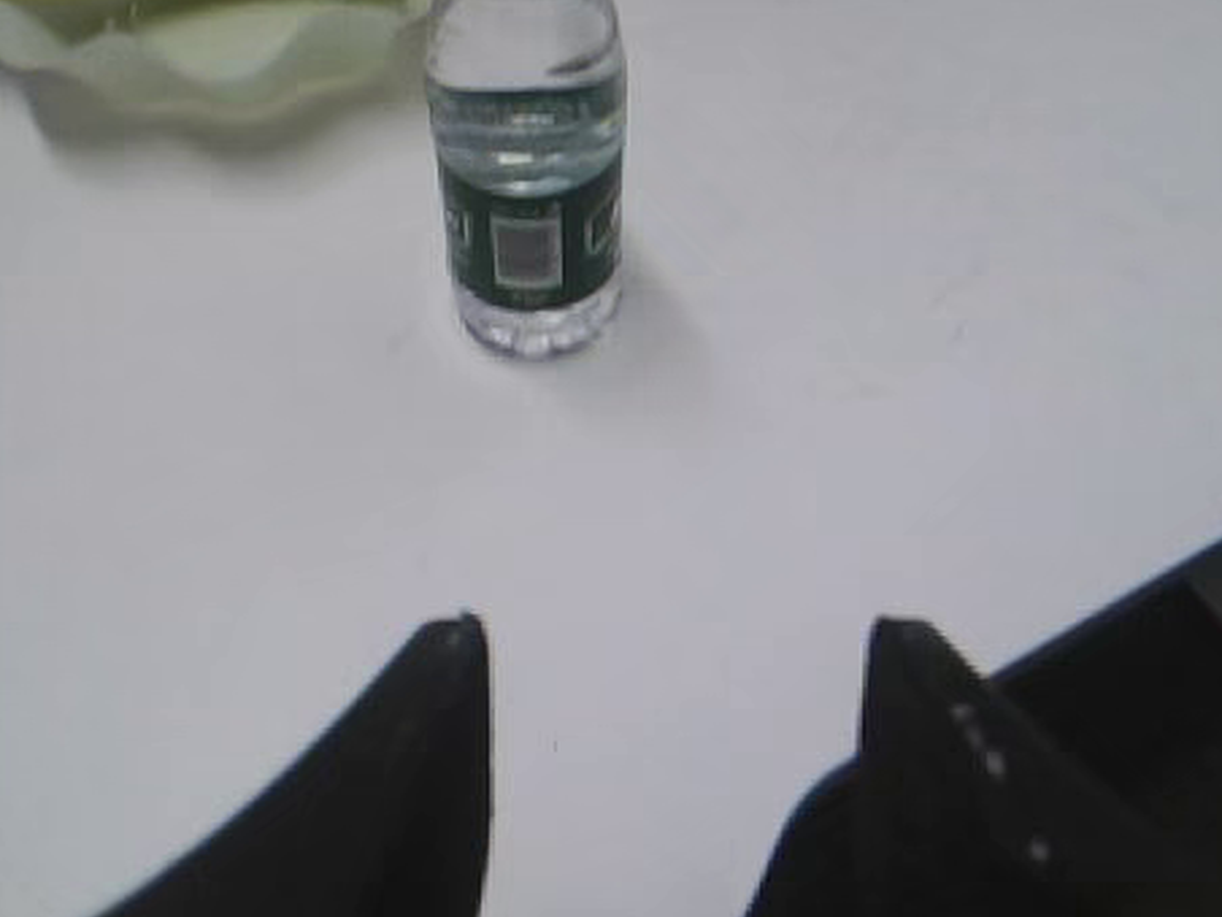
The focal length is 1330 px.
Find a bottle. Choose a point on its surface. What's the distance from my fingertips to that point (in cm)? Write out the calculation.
Where the fingertips would meet: at (674, 749), depth ≈ 12.0 cm
Bottle: at (525, 60), depth ≈ 36.0 cm
Ahead = object depth - fingertip depth = 36.0 - 12.0 = 24.0 cm
Right of the fingertips ≈ -3.5 cm
Down from the fingertips ≈ -11.5 cm
Straight-line distance = √(ahead² + right² + down²) = √(24.0² + (-3.5)² + (-11.5)²) = 26.8 cm
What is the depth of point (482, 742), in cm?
11.3
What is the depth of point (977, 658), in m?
0.385
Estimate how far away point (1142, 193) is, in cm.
50.5
